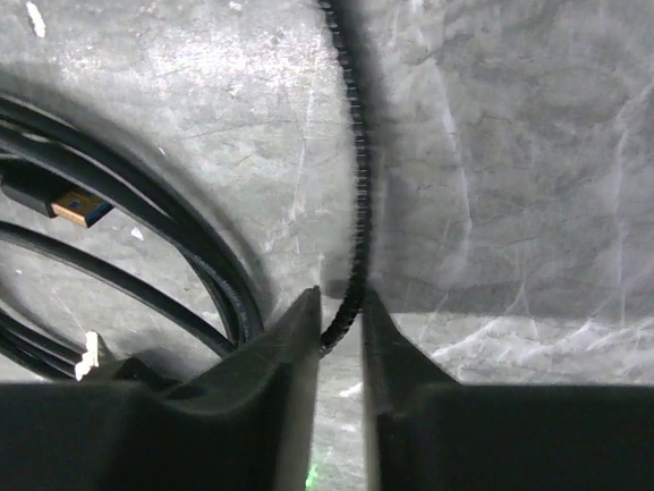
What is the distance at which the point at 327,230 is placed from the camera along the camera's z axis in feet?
0.45

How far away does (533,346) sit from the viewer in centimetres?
14.3

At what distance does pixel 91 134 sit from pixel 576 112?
12.3cm

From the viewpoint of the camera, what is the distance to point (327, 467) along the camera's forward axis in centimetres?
25.5

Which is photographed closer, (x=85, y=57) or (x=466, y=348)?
(x=85, y=57)

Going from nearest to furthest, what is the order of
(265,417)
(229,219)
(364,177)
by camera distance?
(265,417)
(364,177)
(229,219)

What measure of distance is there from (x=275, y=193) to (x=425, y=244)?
0.04 meters

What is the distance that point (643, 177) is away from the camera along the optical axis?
0.10 m

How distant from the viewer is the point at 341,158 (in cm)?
11.8

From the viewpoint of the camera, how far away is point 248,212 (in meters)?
0.14

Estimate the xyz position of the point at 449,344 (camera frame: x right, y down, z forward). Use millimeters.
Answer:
(39, 31, 154)

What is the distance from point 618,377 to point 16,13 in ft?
0.61

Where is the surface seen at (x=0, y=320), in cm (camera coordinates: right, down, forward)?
(-14.5, 3.3, 22.8)

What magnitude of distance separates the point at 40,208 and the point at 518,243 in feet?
0.43

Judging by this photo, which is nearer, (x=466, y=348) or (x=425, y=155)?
(x=425, y=155)

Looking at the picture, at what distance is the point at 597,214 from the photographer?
10.6cm

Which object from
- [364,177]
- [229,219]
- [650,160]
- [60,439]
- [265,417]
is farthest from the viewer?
[229,219]

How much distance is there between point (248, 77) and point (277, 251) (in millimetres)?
55

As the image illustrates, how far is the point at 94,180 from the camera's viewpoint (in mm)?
133

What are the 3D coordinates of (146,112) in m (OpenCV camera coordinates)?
(-0.046, -0.034, 0.128)

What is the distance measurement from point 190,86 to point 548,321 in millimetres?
112

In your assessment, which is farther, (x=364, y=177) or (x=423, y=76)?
(x=364, y=177)

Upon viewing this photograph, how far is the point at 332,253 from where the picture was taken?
142 mm
